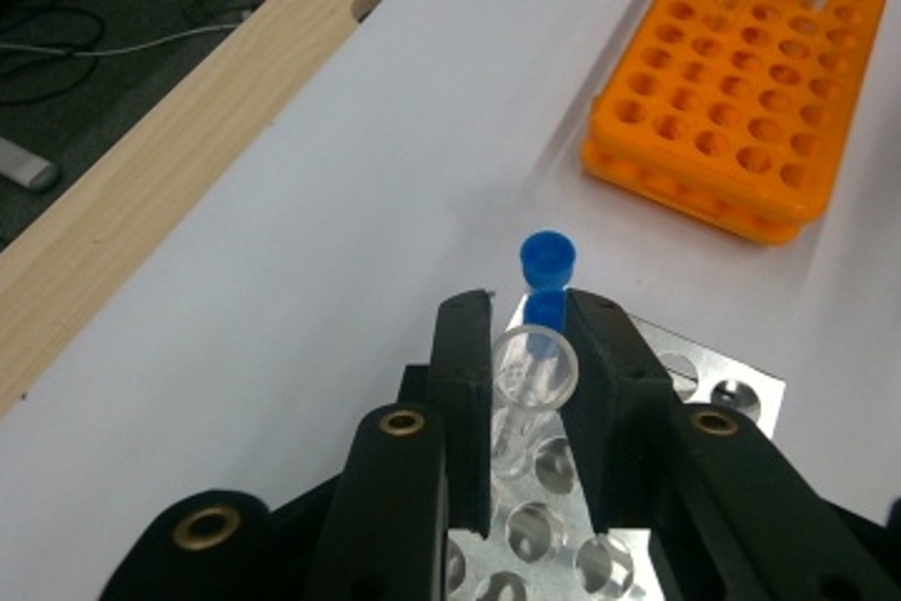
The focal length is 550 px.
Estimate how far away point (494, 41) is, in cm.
37.3
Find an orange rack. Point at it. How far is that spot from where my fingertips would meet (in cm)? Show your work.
Where the fingertips would meet: pixel (522, 336), depth ≈ 11.4 cm
Orange rack: pixel (724, 106), depth ≈ 28.7 cm
Ahead = object depth - fingertip depth = 28.7 - 11.4 = 17.3 cm
Right of the fingertips ≈ 12.3 cm
Down from the fingertips ≈ -11.1 cm
Straight-line distance = √(ahead² + right² + down²) = √(17.3² + 12.3² + (-11.1)²) = 24.0 cm
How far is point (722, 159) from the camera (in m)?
0.270
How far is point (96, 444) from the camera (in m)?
0.257
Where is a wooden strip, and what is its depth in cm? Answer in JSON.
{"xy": [36, 296], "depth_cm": 31.4}
